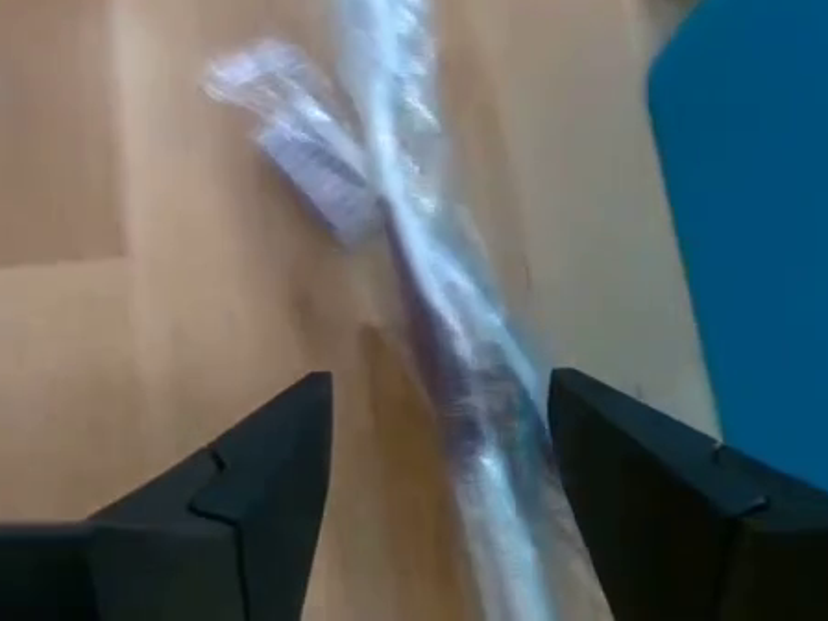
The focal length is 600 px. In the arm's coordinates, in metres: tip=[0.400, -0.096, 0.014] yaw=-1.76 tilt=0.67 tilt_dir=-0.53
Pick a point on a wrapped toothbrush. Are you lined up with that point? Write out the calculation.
Wrapped toothbrush: pixel (427, 307)
Going straight down, the gripper lands at: (419, 400)
Error right in the image ≈ 0.001 m
Error up in the image ≈ 0.020 m
Image right, in the arm's axes = (cos(yaw), sin(yaw)) = (cos(-1.76), sin(-1.76)) = (-0.188, -0.982)
Image up, in the arm's axes = (-sin(yaw), cos(yaw)) = (0.982, -0.188)
Move = error right × image right + error up × image up = 0.001 × (-0.188, -0.982) + 0.020 × (0.982, -0.188) = (0.019, -0.005) m
Target = tip + move = (0.400, -0.096) + (0.019, -0.005) = (0.419, -0.101) m
Distance to move = √(0.019² + (-0.005)²) = 0.01965 m
Lined up (within 0.02 m)? 0.01965 < 0.02, so yes
